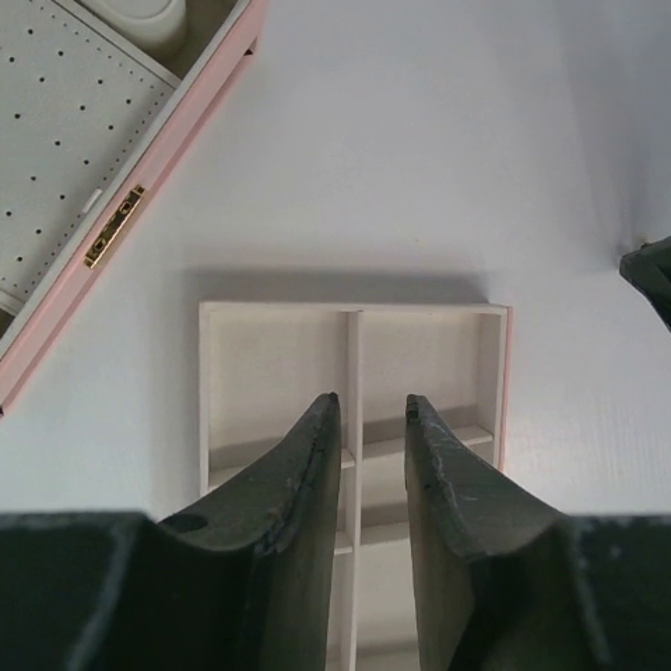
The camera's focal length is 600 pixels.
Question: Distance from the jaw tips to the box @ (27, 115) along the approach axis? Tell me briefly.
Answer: About 4.9 inches.

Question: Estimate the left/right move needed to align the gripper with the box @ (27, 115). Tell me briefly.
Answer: 5.1 inches to the left or so.

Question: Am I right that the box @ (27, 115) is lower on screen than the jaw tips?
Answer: No.

